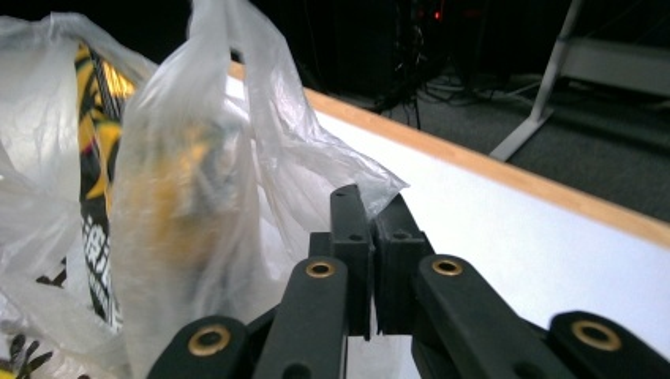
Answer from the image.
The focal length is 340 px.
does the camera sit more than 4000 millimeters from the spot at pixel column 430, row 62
No
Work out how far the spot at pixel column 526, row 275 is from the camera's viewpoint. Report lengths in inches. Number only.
11.0
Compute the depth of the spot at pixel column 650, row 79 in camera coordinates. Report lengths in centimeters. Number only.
123.9
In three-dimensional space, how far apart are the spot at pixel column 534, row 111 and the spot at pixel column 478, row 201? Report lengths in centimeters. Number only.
145.7
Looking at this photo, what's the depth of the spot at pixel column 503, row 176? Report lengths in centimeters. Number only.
37.9
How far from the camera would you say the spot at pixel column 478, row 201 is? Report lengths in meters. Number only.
0.345
